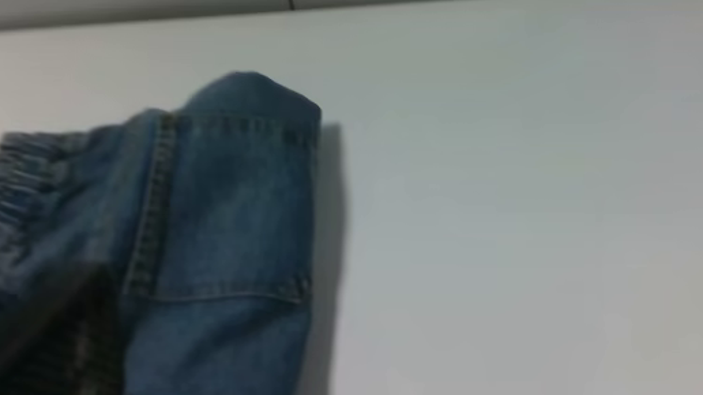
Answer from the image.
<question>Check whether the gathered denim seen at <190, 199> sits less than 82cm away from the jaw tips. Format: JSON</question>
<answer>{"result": true}</answer>
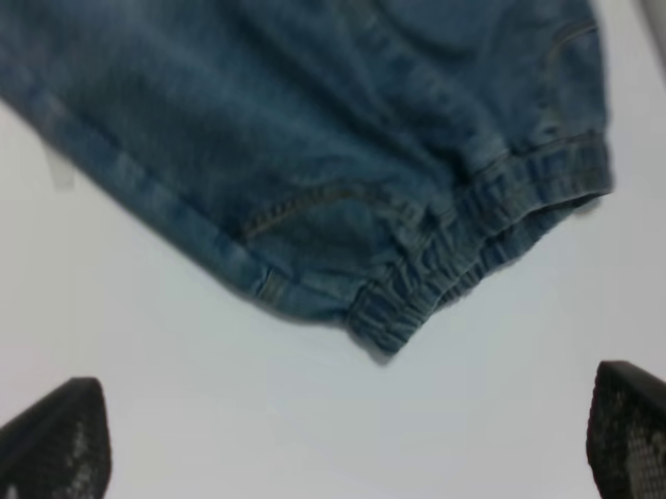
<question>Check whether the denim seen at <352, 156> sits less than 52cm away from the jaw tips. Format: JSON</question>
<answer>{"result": true}</answer>
